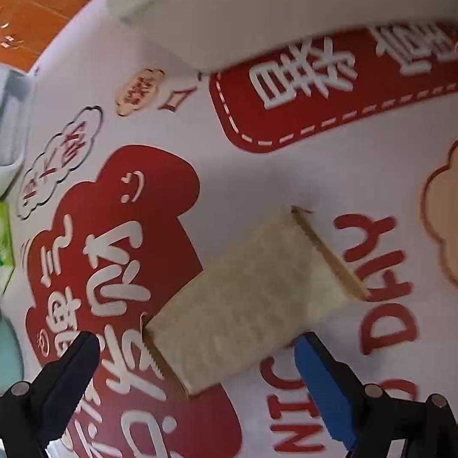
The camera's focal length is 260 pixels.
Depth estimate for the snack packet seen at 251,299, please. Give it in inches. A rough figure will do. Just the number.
5
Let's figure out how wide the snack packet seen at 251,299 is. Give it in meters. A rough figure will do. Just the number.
0.05
